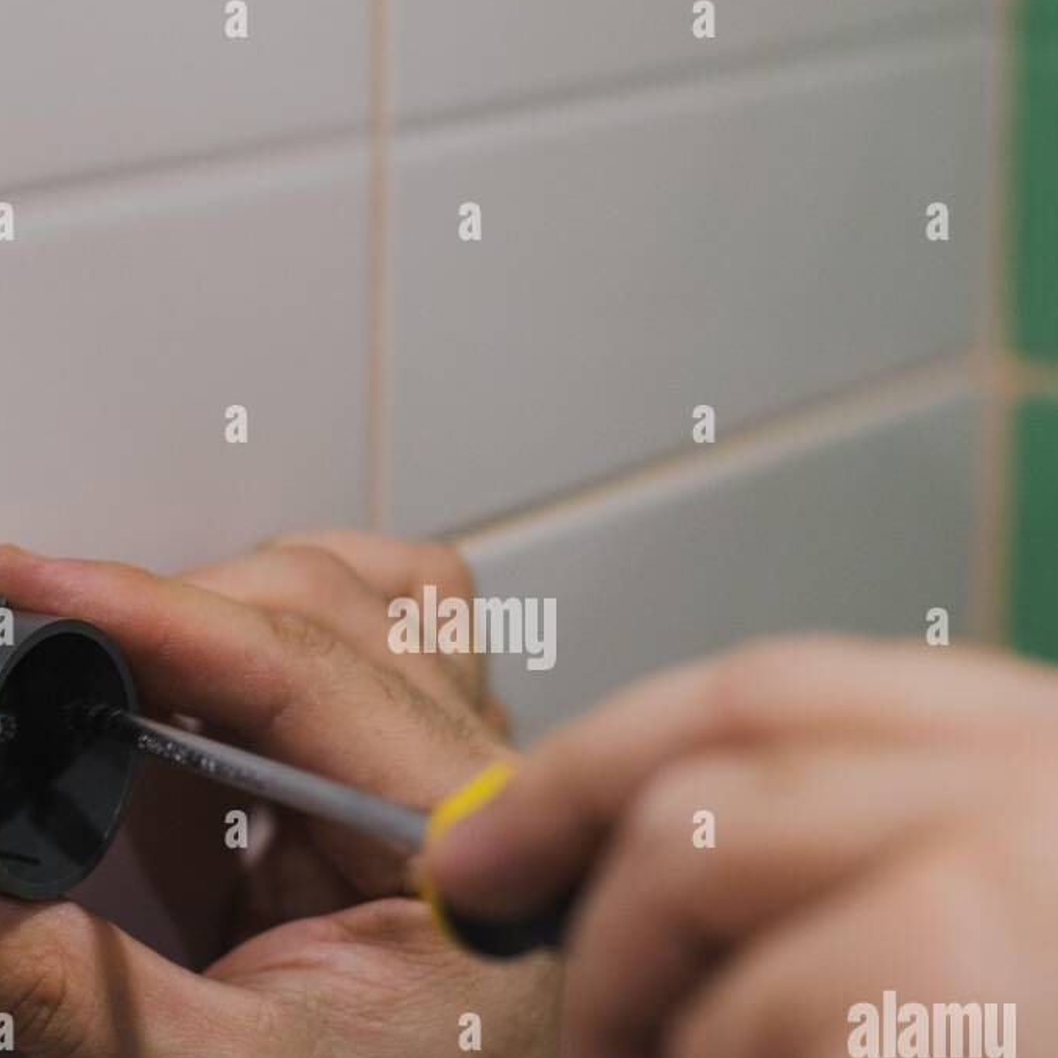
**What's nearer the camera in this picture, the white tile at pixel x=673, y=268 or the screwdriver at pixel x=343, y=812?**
the screwdriver

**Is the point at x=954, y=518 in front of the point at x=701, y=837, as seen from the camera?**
no

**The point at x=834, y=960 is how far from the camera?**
49.2 cm

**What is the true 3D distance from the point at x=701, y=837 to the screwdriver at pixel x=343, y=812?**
11.3 cm

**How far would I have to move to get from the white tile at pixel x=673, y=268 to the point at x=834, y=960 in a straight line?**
37.7 cm

